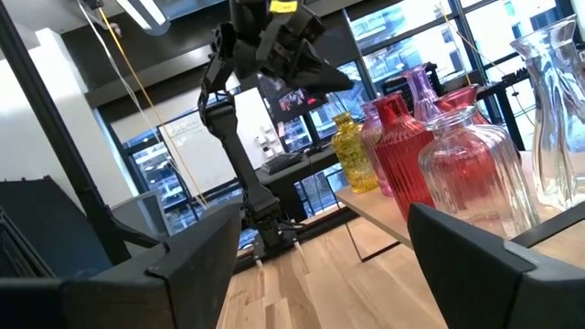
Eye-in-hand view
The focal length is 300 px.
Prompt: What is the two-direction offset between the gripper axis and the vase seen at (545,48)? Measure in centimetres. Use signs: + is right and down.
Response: (15.8, -5.9)

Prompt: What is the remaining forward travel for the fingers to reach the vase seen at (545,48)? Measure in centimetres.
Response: 12.1

